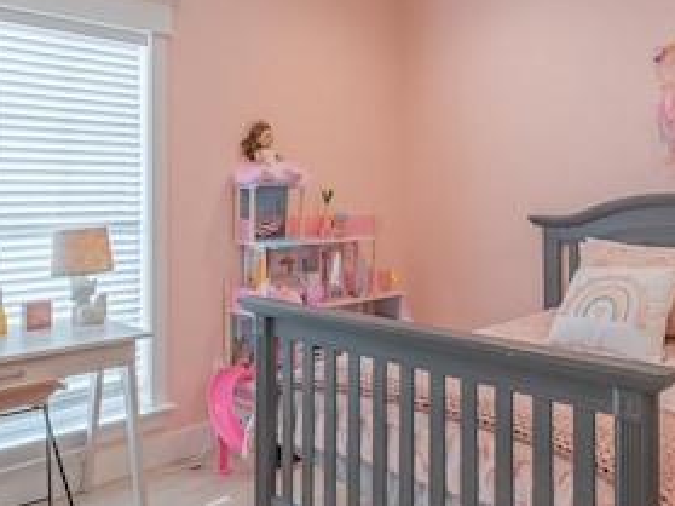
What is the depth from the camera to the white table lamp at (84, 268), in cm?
262.3
